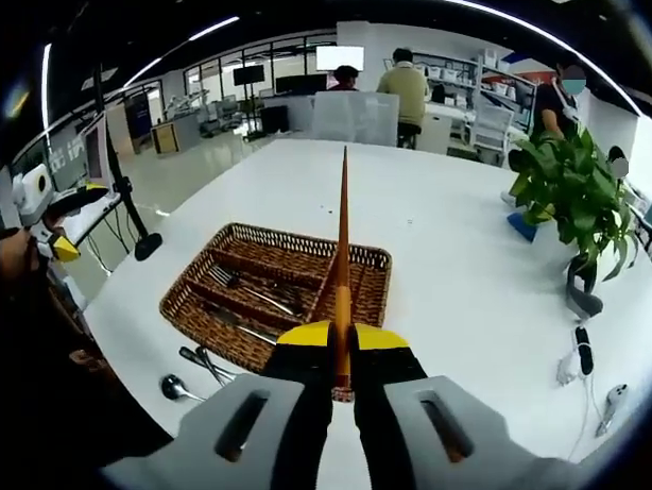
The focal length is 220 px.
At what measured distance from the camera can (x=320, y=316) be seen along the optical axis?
0.344 meters

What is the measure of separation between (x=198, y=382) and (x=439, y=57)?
535.4 cm

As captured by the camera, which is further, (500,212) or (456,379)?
(500,212)

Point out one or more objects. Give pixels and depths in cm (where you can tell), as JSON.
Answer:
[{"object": "spoons", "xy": [172, 388]}, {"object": "tray", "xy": [274, 283], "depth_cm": 39.4}, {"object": "slim orange-brown utensil", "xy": [343, 256]}, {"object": "potted plant", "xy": [566, 187]}, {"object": "desk", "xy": [444, 256], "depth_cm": 43.8}]

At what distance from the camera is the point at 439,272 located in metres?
0.411

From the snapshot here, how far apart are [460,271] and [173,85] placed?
720.5 cm

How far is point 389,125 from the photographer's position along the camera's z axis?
97.8 centimetres

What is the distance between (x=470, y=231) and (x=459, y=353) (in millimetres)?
336

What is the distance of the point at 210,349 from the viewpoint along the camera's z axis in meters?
0.293

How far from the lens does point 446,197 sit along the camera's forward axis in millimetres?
606

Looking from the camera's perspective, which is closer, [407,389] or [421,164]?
[407,389]

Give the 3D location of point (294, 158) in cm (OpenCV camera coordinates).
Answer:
(-12.8, -34.3, 84.9)

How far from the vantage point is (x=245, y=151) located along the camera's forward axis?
133.37 inches

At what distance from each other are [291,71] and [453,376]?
18.956ft

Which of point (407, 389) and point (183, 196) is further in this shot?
point (183, 196)

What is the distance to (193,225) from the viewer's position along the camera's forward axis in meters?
0.547

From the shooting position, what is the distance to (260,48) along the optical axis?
370.4 cm

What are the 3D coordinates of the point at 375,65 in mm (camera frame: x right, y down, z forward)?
(1000, -3771, 3539)
